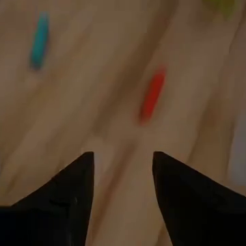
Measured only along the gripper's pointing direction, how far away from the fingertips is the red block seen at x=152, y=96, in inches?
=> Roughly 8.5 inches ahead of the tips.
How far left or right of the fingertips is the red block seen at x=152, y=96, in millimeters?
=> Maybe 58 millimeters right.
